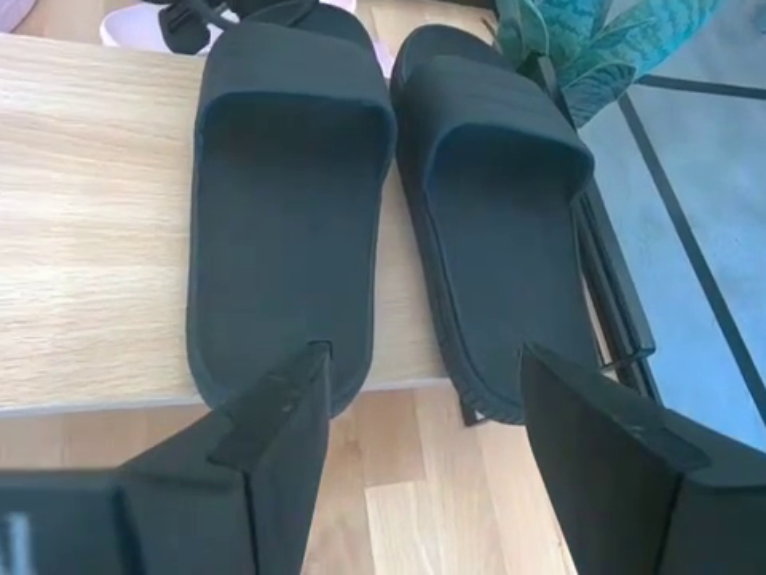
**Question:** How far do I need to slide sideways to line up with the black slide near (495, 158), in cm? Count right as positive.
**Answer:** 5

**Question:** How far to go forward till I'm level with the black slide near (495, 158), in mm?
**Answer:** 166

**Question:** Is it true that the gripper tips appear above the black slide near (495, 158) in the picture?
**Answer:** no

